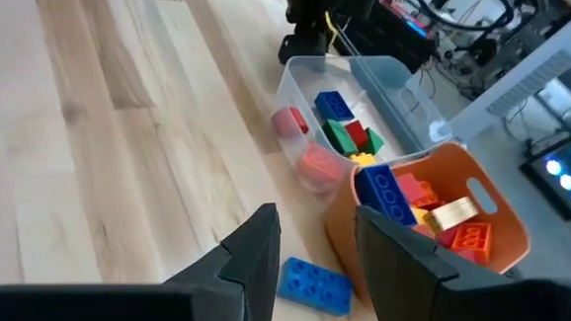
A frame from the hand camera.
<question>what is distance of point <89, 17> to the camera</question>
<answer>Approximately 14.7in.</answer>
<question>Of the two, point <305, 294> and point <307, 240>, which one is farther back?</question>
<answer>Point <307, 240>.</answer>
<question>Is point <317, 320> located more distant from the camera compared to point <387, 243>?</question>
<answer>Yes.</answer>
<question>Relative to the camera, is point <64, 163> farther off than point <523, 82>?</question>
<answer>No.</answer>
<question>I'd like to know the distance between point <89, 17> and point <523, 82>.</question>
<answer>Approximately 81.0in.</answer>
